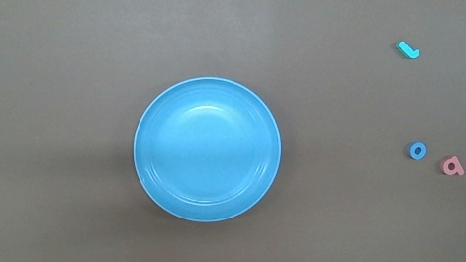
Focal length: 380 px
| object width the blue plate at pixel (206, 145) | 19.6 cm |
| estimated depth of the blue plate at pixel (206, 145) | 53.2 cm |
